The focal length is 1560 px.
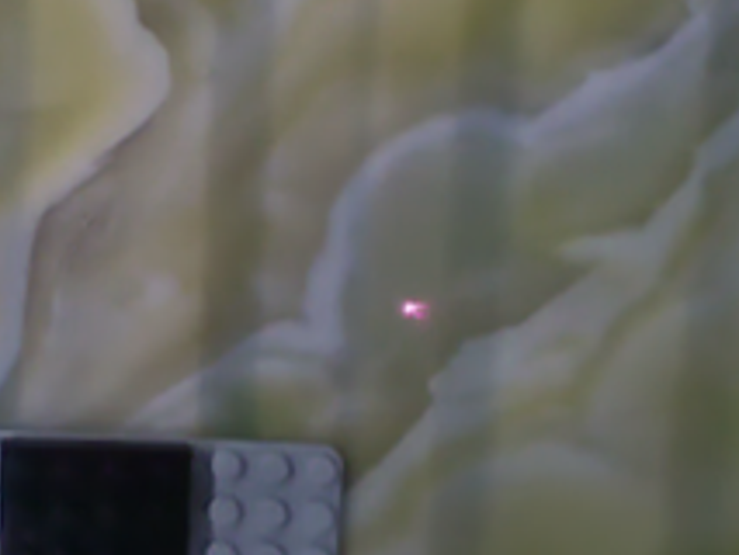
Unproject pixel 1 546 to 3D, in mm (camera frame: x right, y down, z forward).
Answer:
(-61, 45, 258)

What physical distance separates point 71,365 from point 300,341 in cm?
3.9

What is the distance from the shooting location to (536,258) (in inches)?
10.59

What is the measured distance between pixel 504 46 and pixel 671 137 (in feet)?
0.10

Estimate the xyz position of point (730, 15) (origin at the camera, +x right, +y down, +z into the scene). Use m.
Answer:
(0.057, -0.042, 0.266)

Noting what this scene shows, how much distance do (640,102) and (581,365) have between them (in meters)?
0.04

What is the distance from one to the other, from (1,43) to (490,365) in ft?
0.32

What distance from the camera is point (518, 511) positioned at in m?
0.28

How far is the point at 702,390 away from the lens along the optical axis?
280 mm

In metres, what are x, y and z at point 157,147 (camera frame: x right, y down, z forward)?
(-0.034, -0.021, 0.254)

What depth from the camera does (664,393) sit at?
279 millimetres

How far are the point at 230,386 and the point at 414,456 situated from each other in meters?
0.03

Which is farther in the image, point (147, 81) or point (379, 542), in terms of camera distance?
point (379, 542)

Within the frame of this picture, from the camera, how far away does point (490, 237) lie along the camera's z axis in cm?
26.7

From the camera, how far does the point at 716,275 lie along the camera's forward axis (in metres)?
0.28

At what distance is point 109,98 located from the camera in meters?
0.25

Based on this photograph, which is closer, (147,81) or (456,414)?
(147,81)

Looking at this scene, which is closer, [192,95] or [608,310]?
[192,95]

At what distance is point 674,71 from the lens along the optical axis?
0.873 feet

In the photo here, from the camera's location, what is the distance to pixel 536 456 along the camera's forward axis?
0.28 meters
